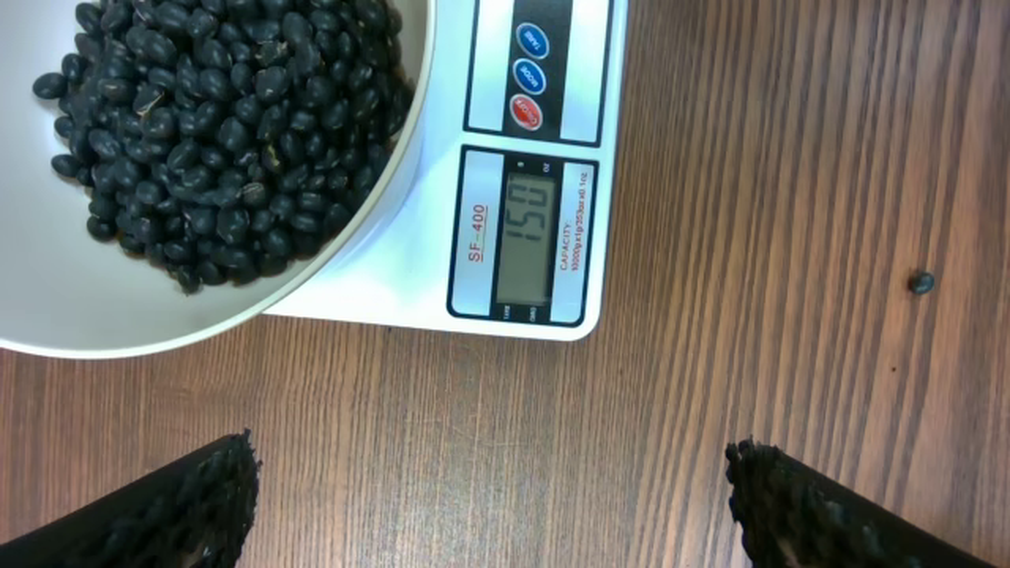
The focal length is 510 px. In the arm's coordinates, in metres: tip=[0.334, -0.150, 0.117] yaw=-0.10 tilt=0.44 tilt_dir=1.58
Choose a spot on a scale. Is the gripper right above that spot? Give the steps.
Scale: at (482, 262)
Spot straight below the gripper: (520, 359)
Gap right in the image: about -0.015 m
Gap up in the image: about 0.041 m
Image right, in the arm's axes = (cos(yaw), sin(yaw)) = (cos(-0.10), sin(-0.10)) = (0.995, -0.100)
Image up, in the arm's axes = (-sin(yaw), cos(yaw)) = (0.100, 0.995)
Move = gap right * image right + gap up * image up = -0.015 * (0.995, -0.100) + 0.041 * (0.100, 0.995) = (-0.011, 0.042) m
Goal = tip + move = (0.334, -0.150) + (-0.011, 0.042) = (0.323, -0.108) m
Length of the move = sqrt((-0.011)^2 + 0.042^2) = 0.043 m
Lined up (within 0.02 m)? 0.043 >= 0.02, so no
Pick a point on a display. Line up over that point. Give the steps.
Display: at (524, 262)
Spot straight below the gripper: (520, 359)
Gap right in the image: about 0.002 m
Gap up in the image: about 0.041 m
Image right, in the arm's axes = (cos(yaw), sin(yaw)) = (cos(-0.10), sin(-0.10)) = (0.995, -0.100)
Image up, in the arm's axes = (-sin(yaw), cos(yaw)) = (0.100, 0.995)
Move = gap right * image right + gap up * image up = 0.002 * (0.995, -0.100) + 0.041 * (0.100, 0.995) = (0.006, 0.041) m
Goal = tip + move = (0.334, -0.150) + (0.006, 0.041) = (0.340, -0.109) m
Length of the move = sqrt(0.006^2 + 0.041^2) = 0.041 m
Already lined up (within 0.02 m)? 0.041 >= 0.02, so no
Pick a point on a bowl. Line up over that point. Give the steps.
Bowl: at (92, 306)
Spot straight below the gripper: (520, 359)
Gap right in the image: about -0.124 m
Gap up in the image: about 0.025 m
Image right, in the arm's axes = (cos(yaw), sin(yaw)) = (cos(-0.10), sin(-0.10)) = (0.995, -0.100)
Image up, in the arm's axes = (-sin(yaw), cos(yaw)) = (0.100, 0.995)
Move = gap right * image right + gap up * image up = -0.124 * (0.995, -0.100) + 0.025 * (0.100, 0.995) = (-0.121, 0.037) m
Goal = tip + move = (0.334, -0.150) + (-0.121, 0.037) = (0.213, -0.113) m
Length of the move = sqrt((-0.121)^2 + 0.037^2) = 0.127 m
Already lined up (within 0.02 m)? 0.127 >= 0.02, so no
